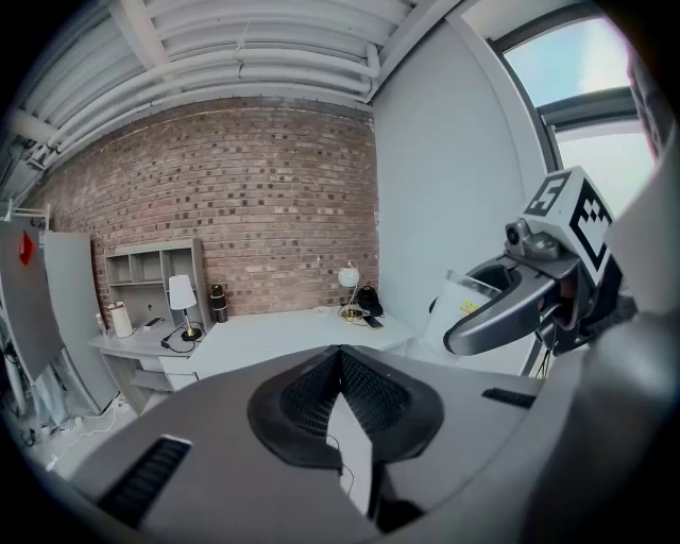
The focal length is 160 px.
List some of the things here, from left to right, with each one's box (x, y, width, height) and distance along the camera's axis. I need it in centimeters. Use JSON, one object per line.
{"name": "black bottle", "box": [210, 285, 17, 38], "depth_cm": 88.9}
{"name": "white table lamp", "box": [338, 260, 24, 61], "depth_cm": 94.0}
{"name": "black bag", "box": [356, 286, 28, 31], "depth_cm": 117.7}
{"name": "paper towel roll", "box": [422, 271, 77, 92], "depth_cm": 11.5}

